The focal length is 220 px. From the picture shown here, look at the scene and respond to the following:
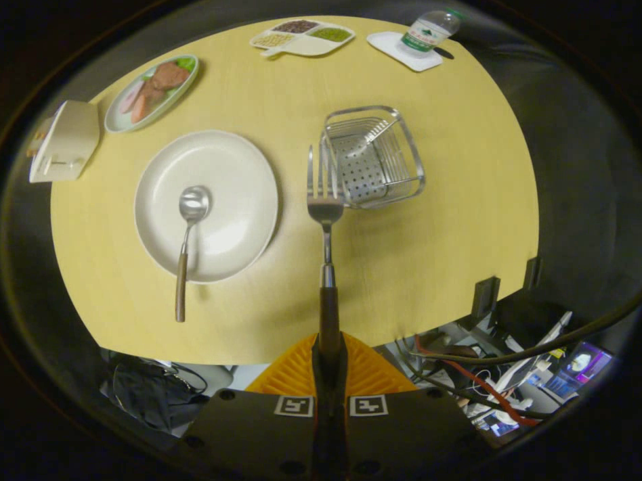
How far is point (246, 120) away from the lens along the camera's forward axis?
249 mm

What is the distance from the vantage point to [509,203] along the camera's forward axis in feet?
1.003

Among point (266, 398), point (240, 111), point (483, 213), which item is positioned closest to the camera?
point (266, 398)

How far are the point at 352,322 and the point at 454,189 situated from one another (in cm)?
28.3

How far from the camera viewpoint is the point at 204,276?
257 millimetres

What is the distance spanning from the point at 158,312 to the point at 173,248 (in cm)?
13.9

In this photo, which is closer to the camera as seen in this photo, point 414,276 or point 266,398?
point 266,398

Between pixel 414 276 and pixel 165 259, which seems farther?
pixel 414 276

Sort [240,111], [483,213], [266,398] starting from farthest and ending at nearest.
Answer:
[483,213] → [240,111] → [266,398]

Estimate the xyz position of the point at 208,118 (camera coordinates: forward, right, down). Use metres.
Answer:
(0.241, -0.163, -0.201)

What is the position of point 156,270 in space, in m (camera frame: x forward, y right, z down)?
(0.266, -0.251, 0.049)

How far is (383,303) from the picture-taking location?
0.303 m

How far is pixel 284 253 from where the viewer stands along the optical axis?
0.282m

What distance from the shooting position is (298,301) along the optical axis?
292 mm

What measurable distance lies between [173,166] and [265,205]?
155 mm

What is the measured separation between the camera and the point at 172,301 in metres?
0.276

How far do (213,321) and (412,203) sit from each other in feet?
1.153

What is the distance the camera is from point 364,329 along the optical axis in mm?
307

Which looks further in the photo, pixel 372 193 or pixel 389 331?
pixel 389 331

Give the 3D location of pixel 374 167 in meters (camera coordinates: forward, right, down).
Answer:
(0.268, 0.068, -0.110)

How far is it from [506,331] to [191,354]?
1910mm

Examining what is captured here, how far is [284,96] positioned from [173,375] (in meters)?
1.283

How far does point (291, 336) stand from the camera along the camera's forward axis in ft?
0.981
